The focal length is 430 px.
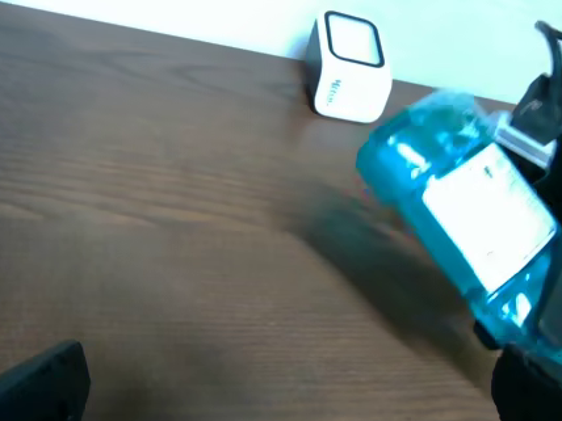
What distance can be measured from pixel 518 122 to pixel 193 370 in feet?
0.737

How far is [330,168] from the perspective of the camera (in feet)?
1.390

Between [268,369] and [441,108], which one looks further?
[268,369]

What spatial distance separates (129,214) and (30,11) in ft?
1.153

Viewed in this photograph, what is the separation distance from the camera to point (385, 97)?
49.4 cm

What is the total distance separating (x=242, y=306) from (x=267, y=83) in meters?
0.332

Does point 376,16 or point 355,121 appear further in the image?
point 376,16

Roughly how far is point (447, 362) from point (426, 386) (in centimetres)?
2.8

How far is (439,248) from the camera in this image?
0.674 ft

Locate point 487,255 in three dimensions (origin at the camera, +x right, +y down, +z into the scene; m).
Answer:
(0.097, 0.021, 0.198)

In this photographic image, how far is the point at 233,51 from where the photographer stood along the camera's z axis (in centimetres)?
56.7

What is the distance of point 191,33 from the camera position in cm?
56.2

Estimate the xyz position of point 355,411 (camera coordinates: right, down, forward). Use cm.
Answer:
(4.3, 11.6, 24.3)

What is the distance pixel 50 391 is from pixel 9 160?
284mm

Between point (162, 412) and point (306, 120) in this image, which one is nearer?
point (162, 412)

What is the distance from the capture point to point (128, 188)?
328 millimetres

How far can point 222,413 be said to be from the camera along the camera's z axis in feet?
0.732

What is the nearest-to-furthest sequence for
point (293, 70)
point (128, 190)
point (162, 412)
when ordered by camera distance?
point (162, 412), point (128, 190), point (293, 70)

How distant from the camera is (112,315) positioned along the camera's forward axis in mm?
247

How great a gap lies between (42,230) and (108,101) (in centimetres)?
17.2

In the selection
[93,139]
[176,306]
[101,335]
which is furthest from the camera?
[93,139]

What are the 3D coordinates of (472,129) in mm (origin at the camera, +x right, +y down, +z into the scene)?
(94, -40, 208)

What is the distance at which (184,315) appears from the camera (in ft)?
0.853
